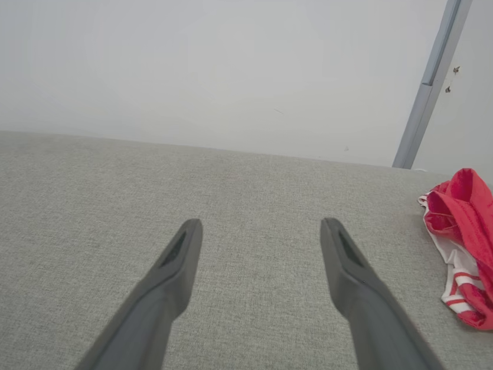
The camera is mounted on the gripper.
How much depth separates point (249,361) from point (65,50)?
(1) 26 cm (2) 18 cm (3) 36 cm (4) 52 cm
3
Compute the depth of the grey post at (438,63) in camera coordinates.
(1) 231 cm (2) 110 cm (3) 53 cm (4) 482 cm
3
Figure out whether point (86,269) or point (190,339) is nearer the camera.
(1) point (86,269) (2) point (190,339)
2
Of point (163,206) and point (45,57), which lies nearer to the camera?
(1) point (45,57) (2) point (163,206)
2
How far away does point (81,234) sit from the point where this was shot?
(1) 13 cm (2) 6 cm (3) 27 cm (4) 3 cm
3
